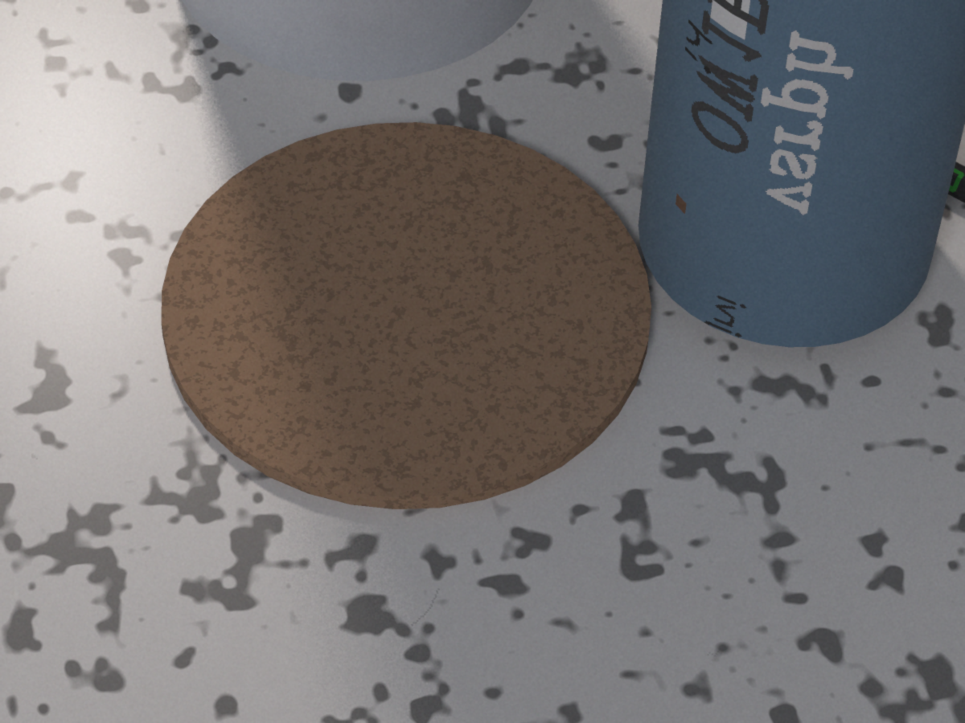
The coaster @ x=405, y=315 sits 53.3 cm from the camera.
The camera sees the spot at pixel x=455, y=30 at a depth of 57.7 cm.
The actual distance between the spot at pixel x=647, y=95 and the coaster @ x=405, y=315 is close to 8.6 cm.
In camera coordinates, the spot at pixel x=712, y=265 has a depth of 51.7 cm.
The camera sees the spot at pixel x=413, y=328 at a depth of 53.1 cm.
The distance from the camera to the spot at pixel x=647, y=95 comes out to 58.0 cm.
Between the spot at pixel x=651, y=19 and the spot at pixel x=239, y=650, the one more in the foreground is the spot at pixel x=239, y=650.
